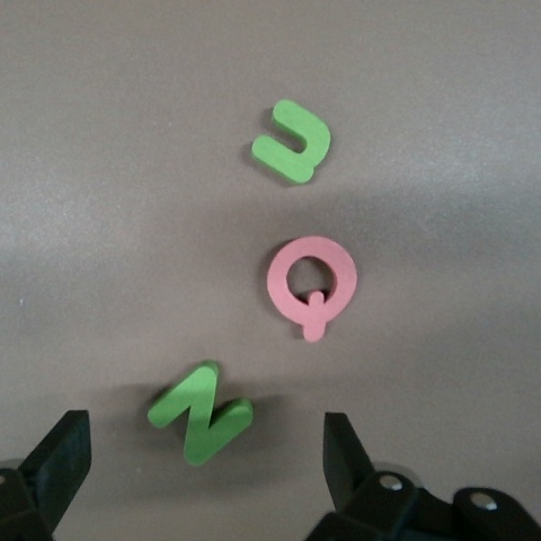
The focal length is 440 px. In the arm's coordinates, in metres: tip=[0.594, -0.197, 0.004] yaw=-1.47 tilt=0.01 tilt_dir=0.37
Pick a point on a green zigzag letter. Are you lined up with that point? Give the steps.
Green zigzag letter: pixel (211, 433)
Spot straight below the gripper: (206, 436)
Offset right in the image ~ 0.001 m
Offset up in the image ~ 0.001 m
Image right, in the arm's axes = (cos(yaw), sin(yaw)) = (cos(-1.47), sin(-1.47)) = (0.101, -0.995)
Image up, in the arm's axes = (-sin(yaw), cos(yaw)) = (0.995, 0.101)
Move = offset right * image right + offset up * image up = 0.001 * (0.101, -0.995) + 0.001 * (0.995, 0.101) = (0.001, -0.001) m
Target = tip + move = (0.594, -0.197) + (0.001, -0.001) = (0.595, -0.198) m
Length of the move = sqrt(0.001**2 + (-0.001)**2) = 0.001 m
Lined up (within 0.02 m)? 0.001 < 0.02, so yes
